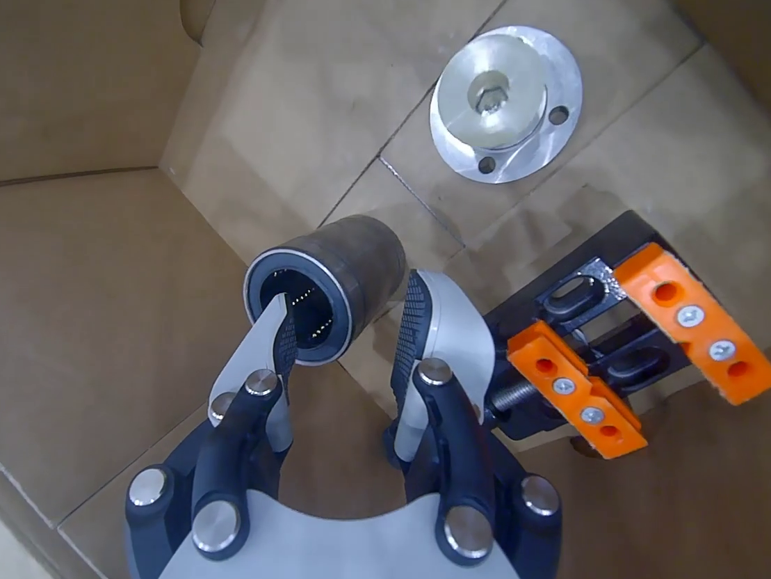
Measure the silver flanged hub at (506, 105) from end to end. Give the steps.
True size ≈ 5.7 cm
Edge pixels: (456, 55), (556, 155)
Apparent size = √((556 − 456)² + (155 − 55)²) = 141 px
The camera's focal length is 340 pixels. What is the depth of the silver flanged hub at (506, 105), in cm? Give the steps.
Depth = focal length × true size / apparent size = 340 × 5.7 / 141 = 13.7 cm
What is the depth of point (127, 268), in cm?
17.5
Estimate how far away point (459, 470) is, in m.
0.073
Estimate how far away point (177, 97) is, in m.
0.193
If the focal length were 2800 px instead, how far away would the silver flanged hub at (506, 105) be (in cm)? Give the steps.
Depth = focal length × true size / apparent size = 2800 × 5.7 / 141 = 113.2 cm
